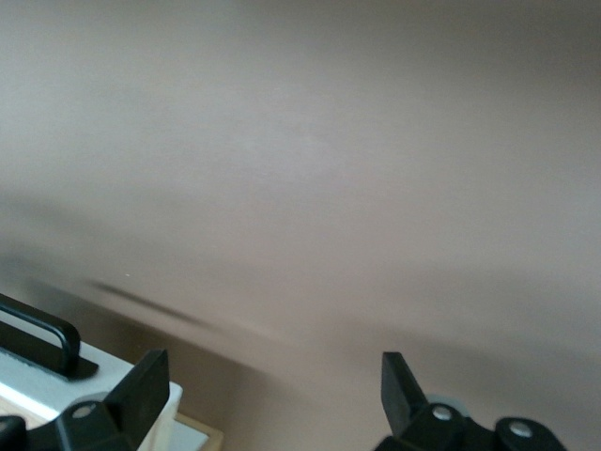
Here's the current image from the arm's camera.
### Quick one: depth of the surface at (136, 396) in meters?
0.121 m

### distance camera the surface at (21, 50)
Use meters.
0.475 m

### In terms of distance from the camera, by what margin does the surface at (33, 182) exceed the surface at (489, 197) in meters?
0.149 m

